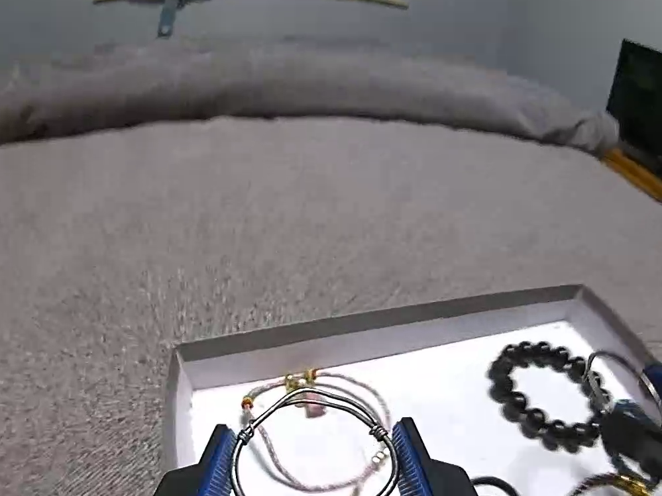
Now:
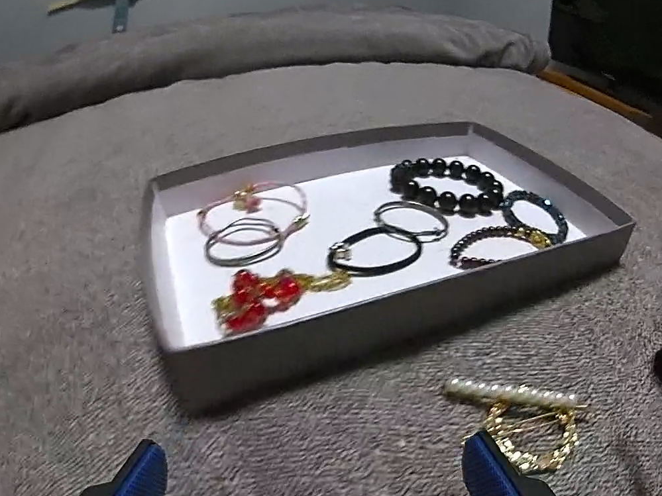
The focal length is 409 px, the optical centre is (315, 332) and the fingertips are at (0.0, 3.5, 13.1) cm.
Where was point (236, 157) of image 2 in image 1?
[293, 328]
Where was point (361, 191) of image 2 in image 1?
[452, 389]
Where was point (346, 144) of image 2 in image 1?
[432, 315]
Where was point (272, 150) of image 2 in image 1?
[339, 322]
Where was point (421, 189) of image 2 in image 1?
[527, 409]
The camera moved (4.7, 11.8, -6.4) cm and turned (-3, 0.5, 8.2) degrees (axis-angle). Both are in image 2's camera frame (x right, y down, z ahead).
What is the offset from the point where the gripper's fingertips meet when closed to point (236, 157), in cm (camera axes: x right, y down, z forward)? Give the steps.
In image 1: (293, 328)
Lens distortion: too large to triangulate
Estimated depth ≈ 27.8 cm
Right of the camera ≈ -5.9 cm
Down from the camera ≈ -12.9 cm
Offset = (right, down, depth) − fingertips = (-5.9, -12.9, 27.8) − (0.0, 3.5, 13.1) = (-5.9, -16.4, 14.7) cm
Is that point where the fingertips would close? no
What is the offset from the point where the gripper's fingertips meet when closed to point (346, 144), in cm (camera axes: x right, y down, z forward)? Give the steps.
In image 1: (432, 315)
Lens distortion: too large to triangulate
Estimated depth ≈ 30.4 cm
Right of the camera ≈ 2.5 cm
Down from the camera ≈ -15.1 cm
Offset = (right, down, depth) − fingertips = (2.5, -15.1, 30.4) − (0.0, 3.5, 13.1) = (2.5, -18.6, 17.3) cm
Is that point where the fingertips would close? no
